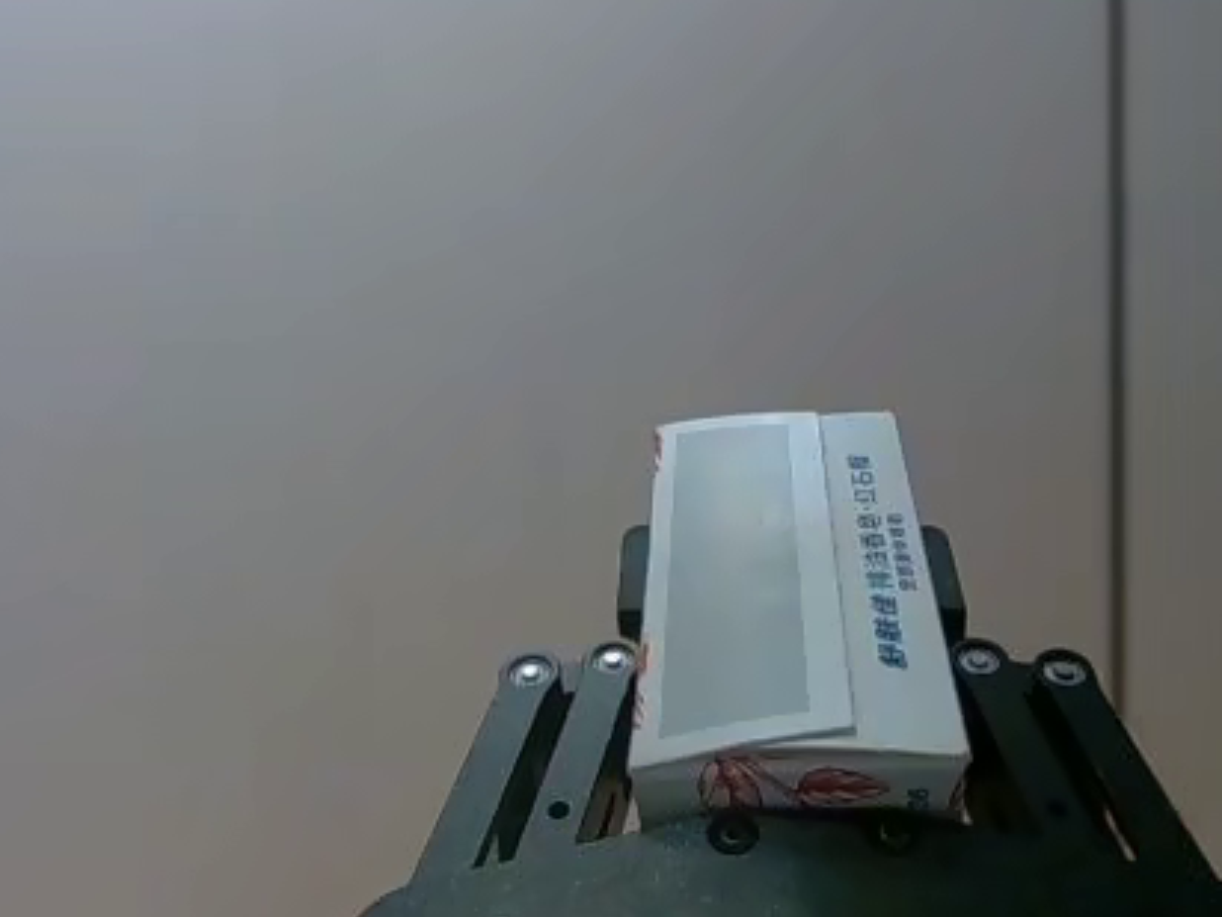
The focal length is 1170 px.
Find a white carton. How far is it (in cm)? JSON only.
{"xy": [793, 660], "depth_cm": 13.5}
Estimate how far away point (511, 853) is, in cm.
13.3
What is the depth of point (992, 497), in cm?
41.7
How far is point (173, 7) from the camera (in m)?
0.46
